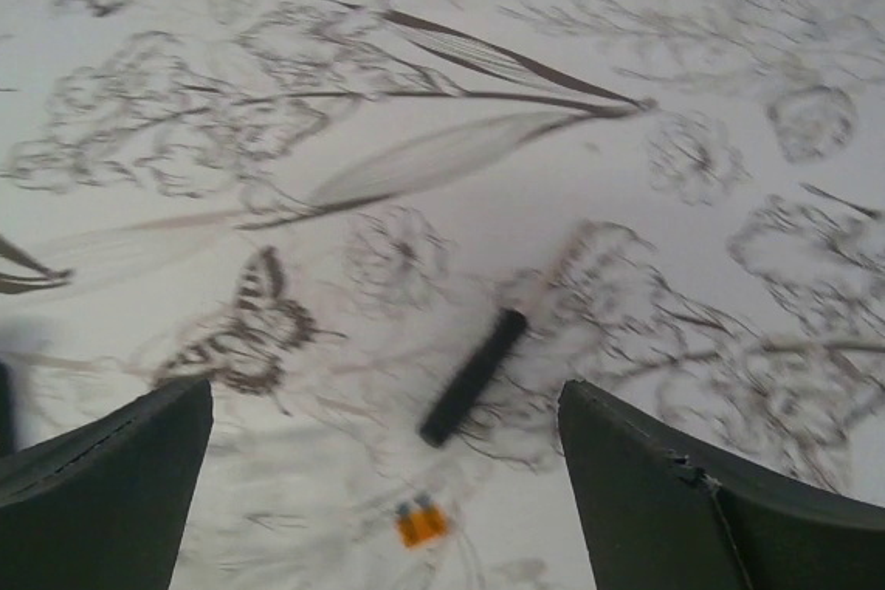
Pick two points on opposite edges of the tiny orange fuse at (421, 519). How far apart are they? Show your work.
Actual span ~ 1.9 cm
Endpoints: (399, 528), (440, 512)
Span in pixels = sqrt((440 - 399)**2 + (528 - 512)**2) = 44 px
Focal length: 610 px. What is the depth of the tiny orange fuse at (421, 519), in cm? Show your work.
Distance from the camera = focal length * actual span / span in pixels = 610 * 1.9 / 44 = 26.3 cm
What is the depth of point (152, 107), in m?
0.352
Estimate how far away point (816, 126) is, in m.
0.343
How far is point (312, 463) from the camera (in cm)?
26.7
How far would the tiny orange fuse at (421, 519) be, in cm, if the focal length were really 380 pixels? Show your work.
Distance from the camera = focal length * actual span / span in pixels = 380 * 1.9 / 44 = 16.4 cm
